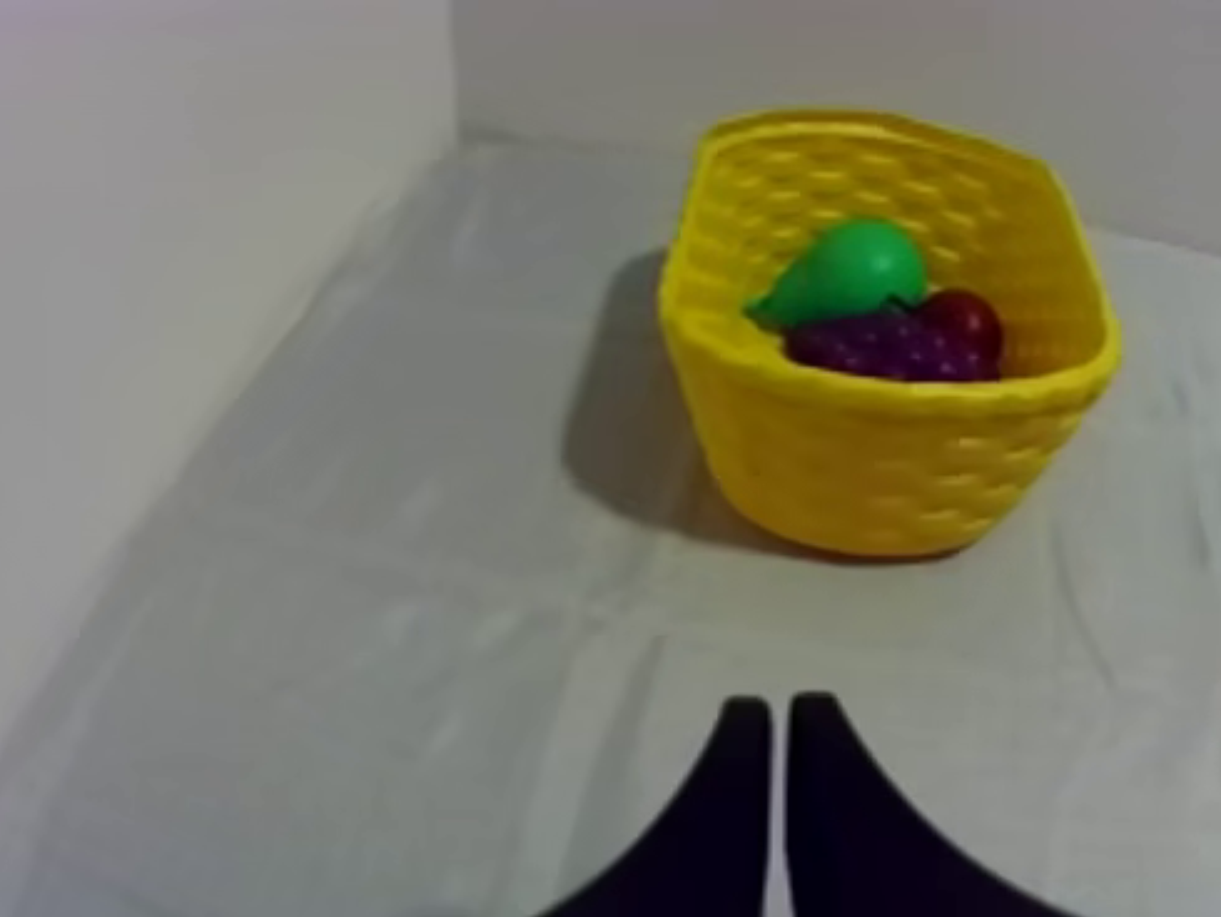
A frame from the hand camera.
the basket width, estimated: 17.7 centimetres
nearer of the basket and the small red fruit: The basket
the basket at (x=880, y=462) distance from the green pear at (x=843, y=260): 16.6 centimetres
